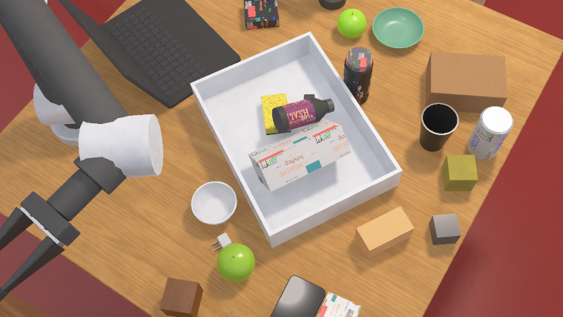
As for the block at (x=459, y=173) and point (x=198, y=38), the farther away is point (x=198, y=38).
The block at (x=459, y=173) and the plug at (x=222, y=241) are 0.50 metres apart.
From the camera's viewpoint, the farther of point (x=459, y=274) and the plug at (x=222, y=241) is point (x=459, y=274).
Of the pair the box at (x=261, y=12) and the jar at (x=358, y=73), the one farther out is the box.
